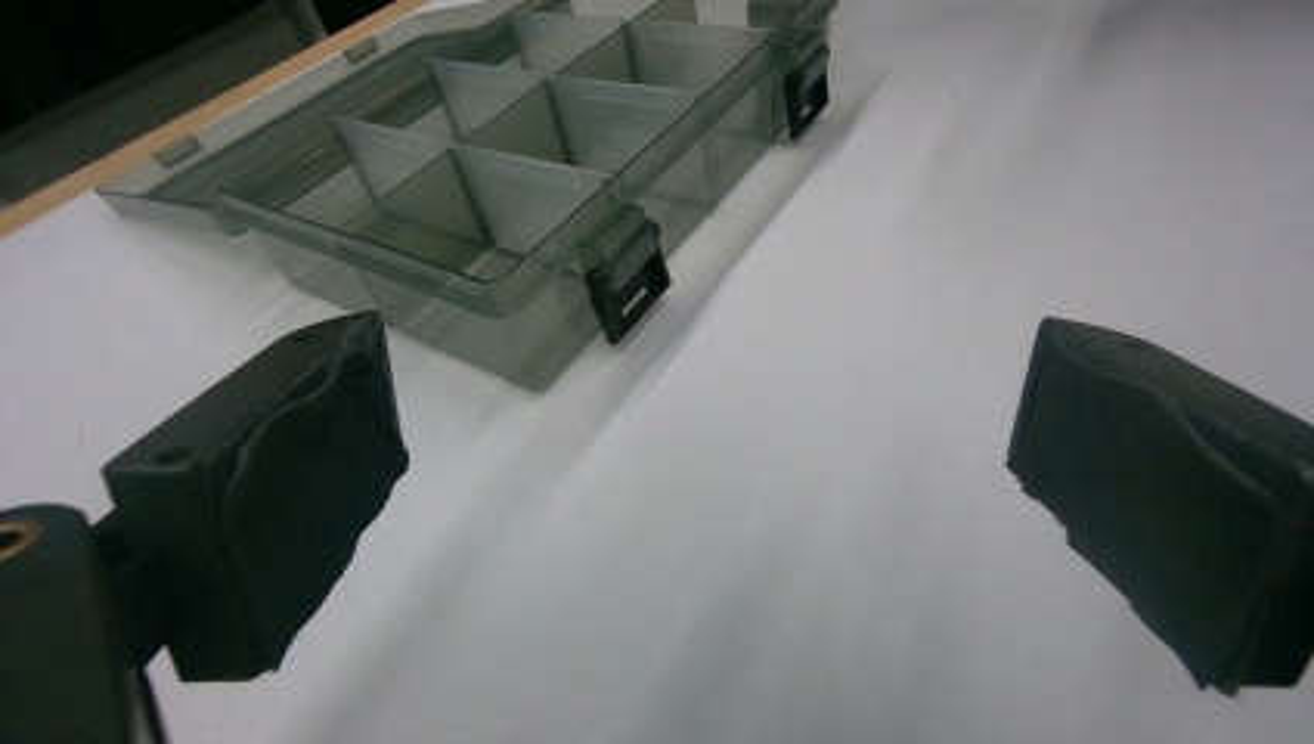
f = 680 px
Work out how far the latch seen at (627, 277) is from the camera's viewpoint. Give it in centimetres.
18.4 cm.
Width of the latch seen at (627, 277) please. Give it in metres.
0.028 m.
